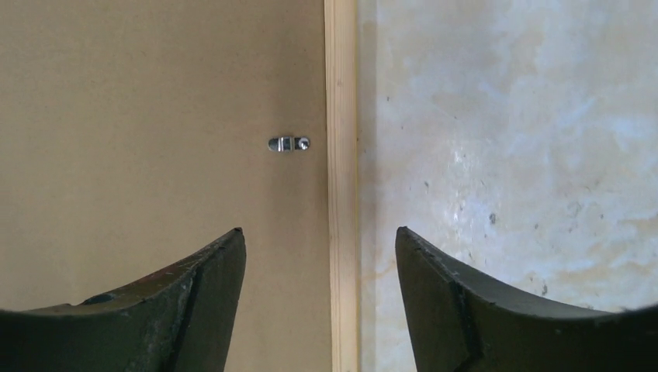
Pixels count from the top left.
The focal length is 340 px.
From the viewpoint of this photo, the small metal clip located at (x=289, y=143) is 19.4 cm away.
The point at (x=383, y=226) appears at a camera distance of 20.4 cm.
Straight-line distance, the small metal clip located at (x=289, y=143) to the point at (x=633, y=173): 19.3 cm.
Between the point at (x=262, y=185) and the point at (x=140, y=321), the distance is 14.2 cm.
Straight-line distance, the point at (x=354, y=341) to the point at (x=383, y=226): 7.8 cm.
